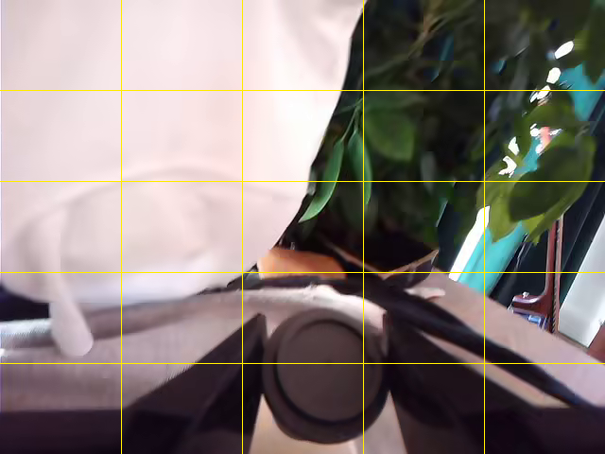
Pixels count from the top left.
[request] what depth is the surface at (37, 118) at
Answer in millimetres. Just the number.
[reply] 208
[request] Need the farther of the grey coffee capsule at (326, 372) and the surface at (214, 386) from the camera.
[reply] grey coffee capsule at (326, 372)
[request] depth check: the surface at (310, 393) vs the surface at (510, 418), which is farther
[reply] surface at (310, 393)
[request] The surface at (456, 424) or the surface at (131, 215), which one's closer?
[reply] surface at (456, 424)
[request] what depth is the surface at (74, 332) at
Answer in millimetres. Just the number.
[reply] 259
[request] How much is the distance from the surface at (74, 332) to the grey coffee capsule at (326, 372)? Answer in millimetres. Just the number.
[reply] 210
